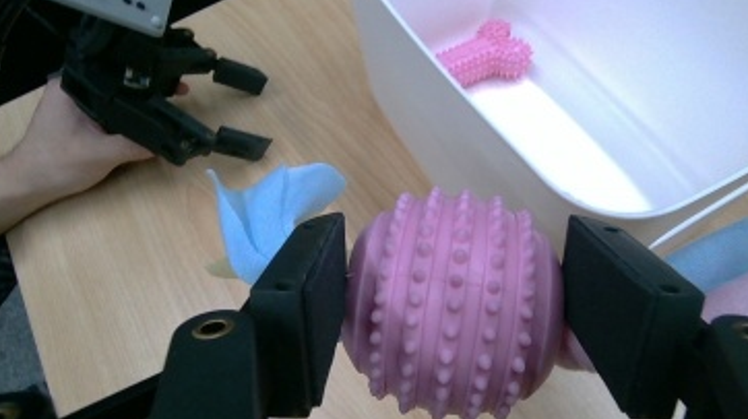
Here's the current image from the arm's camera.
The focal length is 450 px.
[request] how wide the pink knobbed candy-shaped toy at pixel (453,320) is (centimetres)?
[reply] My estimate is 4.6 cm.
